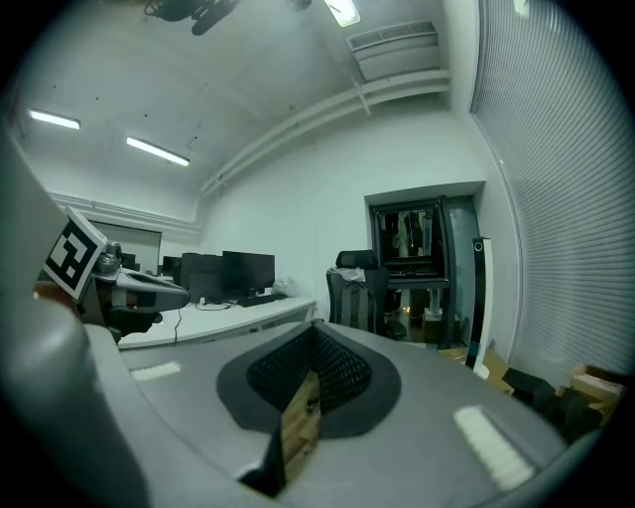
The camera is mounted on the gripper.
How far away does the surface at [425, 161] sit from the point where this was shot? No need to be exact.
1.29 metres
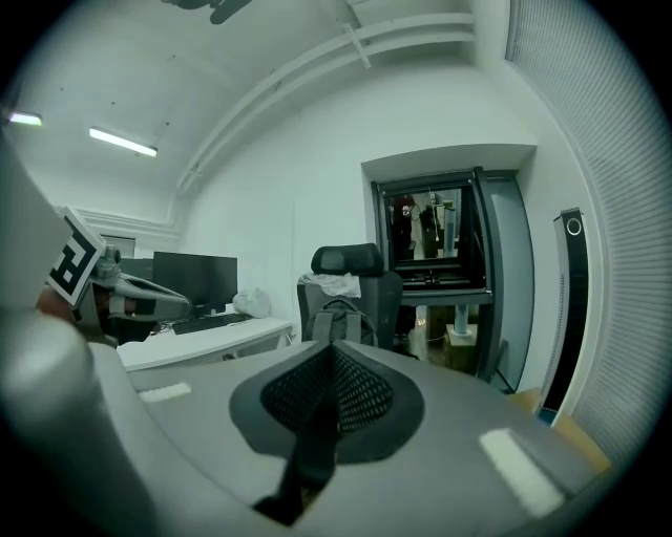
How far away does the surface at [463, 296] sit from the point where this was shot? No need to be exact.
0.96 metres
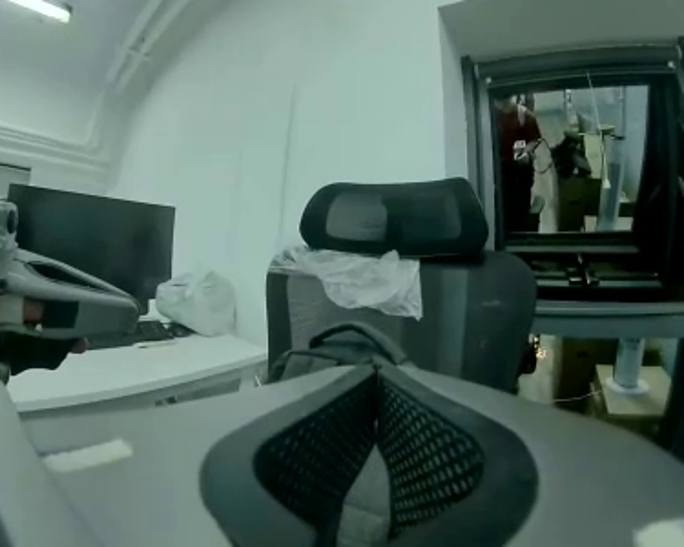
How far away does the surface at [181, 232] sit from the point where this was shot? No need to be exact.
1.59 metres
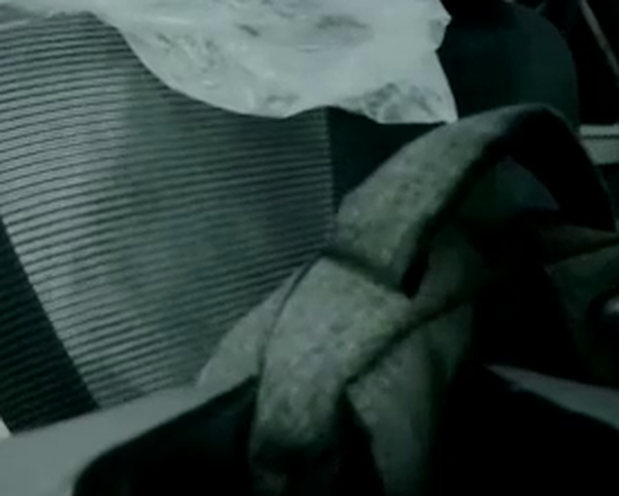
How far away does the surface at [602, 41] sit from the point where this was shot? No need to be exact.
0.70 metres
